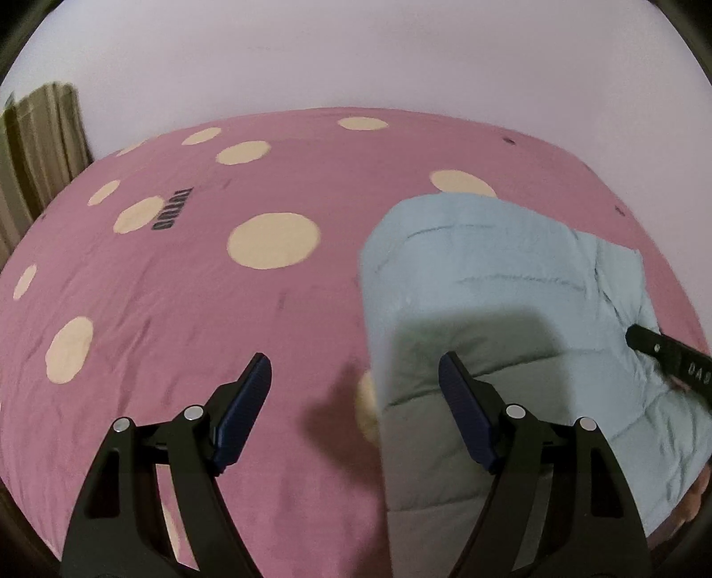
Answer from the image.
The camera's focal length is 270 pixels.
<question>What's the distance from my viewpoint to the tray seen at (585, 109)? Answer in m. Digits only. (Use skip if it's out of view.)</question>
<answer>skip</answer>
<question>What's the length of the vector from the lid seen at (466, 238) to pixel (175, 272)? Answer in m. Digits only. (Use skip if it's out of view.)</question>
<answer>skip</answer>
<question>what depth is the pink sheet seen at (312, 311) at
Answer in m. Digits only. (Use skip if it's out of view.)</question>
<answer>0.238</answer>
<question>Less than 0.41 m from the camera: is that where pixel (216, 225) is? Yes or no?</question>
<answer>Yes</answer>
